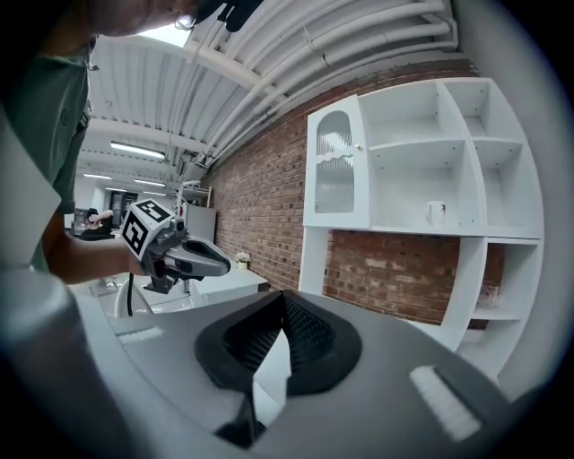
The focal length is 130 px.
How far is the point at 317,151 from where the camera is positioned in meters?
0.609

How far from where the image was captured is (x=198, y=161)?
7.969ft

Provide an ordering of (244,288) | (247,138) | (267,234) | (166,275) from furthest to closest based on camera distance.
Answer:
1. (247,138)
2. (267,234)
3. (244,288)
4. (166,275)

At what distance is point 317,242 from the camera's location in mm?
727

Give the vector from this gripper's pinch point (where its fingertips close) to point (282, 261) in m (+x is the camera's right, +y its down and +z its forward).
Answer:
(-0.016, 0.247, 1.038)

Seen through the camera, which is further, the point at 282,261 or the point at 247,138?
the point at 247,138

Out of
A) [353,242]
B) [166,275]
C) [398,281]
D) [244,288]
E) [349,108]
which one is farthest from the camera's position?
[244,288]

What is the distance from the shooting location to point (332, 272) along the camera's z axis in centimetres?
83.5

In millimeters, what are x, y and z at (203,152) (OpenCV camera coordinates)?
(-1501, -1338, 2086)

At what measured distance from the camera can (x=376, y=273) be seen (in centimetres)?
65.1

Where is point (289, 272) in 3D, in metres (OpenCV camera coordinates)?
(0.029, 0.385, 1.087)

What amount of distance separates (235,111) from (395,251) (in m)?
1.905

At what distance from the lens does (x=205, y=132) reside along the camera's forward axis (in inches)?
78.32

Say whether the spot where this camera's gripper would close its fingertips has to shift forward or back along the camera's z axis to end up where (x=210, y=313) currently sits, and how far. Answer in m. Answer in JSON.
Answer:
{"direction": "back", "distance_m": 0.039}

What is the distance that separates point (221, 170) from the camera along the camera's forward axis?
8.114 feet

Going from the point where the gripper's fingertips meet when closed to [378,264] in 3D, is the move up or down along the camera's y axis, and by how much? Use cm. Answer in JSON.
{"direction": "down", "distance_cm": 15.8}

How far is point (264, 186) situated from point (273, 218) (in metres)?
0.389

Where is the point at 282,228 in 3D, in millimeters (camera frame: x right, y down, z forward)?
(-32, 16, 1183)

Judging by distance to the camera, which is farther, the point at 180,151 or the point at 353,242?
the point at 180,151

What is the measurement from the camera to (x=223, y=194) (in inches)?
87.29

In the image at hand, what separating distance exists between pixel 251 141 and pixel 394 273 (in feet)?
6.981

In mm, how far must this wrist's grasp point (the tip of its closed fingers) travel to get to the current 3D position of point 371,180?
562

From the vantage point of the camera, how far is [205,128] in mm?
1894

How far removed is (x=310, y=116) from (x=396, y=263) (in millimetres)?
924

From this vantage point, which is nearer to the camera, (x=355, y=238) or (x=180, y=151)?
(x=355, y=238)

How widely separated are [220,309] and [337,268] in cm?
85.4

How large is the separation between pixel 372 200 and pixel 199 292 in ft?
3.774
